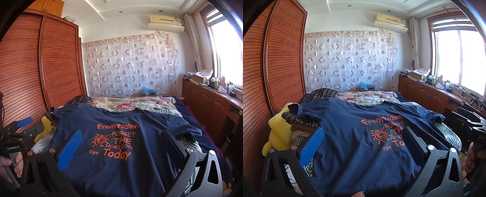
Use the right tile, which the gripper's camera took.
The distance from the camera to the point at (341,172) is 0.19 metres.
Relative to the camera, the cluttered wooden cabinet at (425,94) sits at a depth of 1.46 metres.
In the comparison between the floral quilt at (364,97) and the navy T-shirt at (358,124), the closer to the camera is the navy T-shirt.
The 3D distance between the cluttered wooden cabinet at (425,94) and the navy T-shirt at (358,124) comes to 1.63 metres.
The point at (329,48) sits 1.77 metres from the camera.
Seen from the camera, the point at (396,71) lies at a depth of 2.22 metres.
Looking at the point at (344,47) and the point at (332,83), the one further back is the point at (332,83).
